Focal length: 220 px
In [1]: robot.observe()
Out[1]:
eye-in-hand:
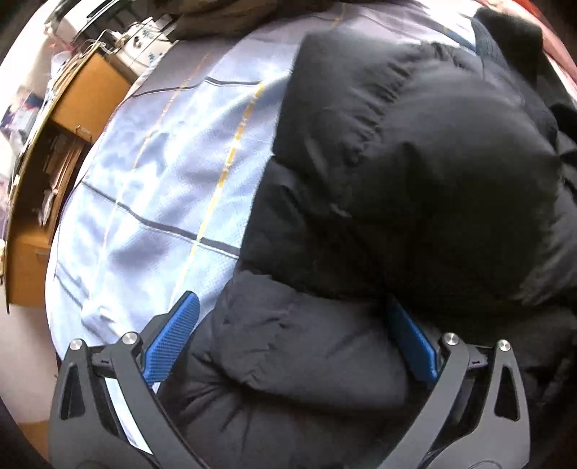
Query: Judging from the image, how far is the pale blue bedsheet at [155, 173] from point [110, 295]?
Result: ~164 millimetres.
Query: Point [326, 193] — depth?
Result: ~97 millimetres.
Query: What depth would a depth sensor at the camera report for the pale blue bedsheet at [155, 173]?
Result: ~223 millimetres.
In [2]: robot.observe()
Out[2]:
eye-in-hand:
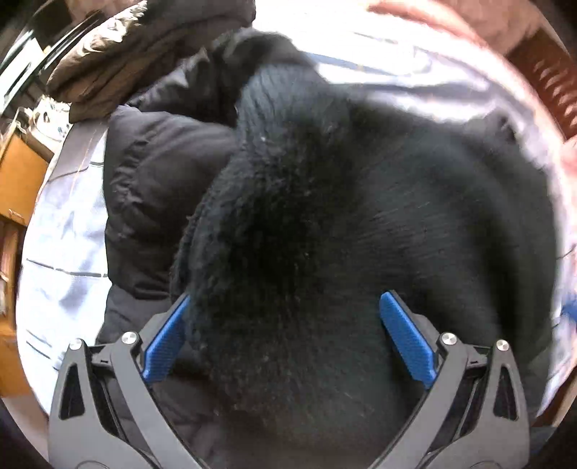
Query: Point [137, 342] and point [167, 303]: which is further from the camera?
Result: Point [167, 303].
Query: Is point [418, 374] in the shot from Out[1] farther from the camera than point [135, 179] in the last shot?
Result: Nope.
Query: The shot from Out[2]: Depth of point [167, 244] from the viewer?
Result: ~177 millimetres.
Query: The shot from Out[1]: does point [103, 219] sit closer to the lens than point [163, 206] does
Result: Nope.
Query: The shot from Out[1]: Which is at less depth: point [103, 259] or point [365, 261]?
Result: Point [365, 261].
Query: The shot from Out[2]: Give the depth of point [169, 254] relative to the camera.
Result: ~177 millimetres.
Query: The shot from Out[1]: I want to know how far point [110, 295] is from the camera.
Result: ~203 millimetres.
